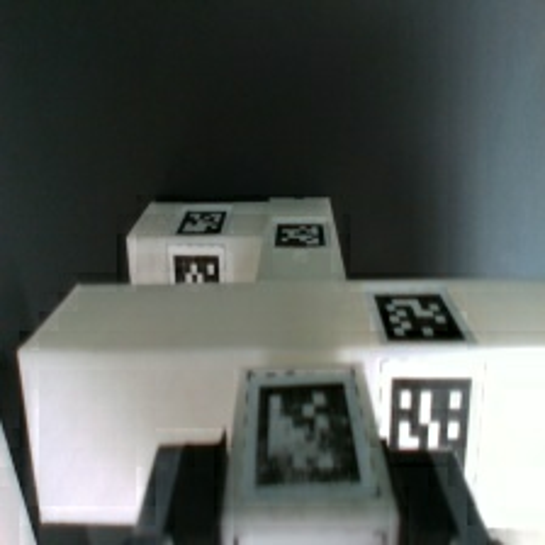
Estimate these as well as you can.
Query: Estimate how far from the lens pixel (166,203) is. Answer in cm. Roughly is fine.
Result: 20 centimetres
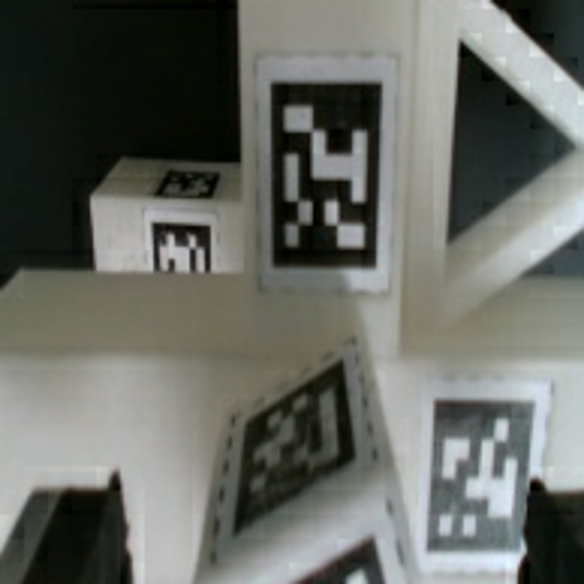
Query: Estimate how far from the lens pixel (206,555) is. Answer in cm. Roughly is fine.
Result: 7 centimetres
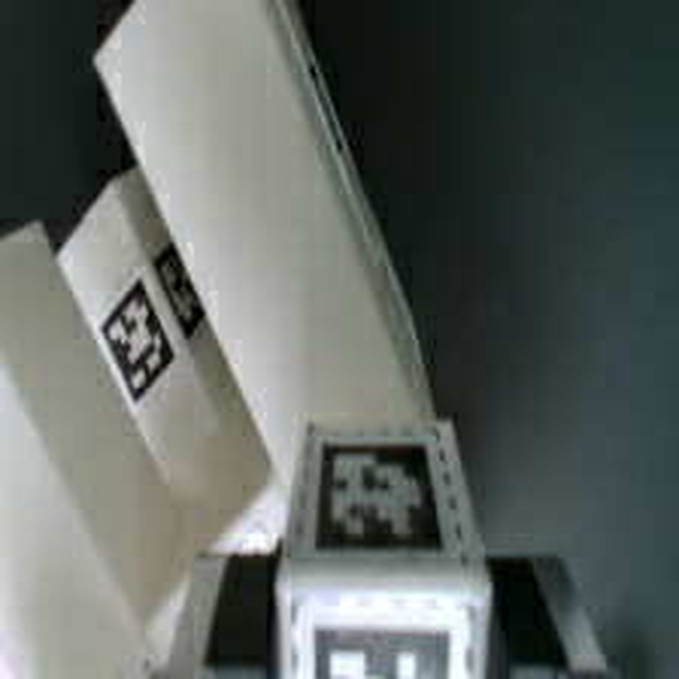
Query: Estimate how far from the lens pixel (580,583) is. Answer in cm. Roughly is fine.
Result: 22 centimetres
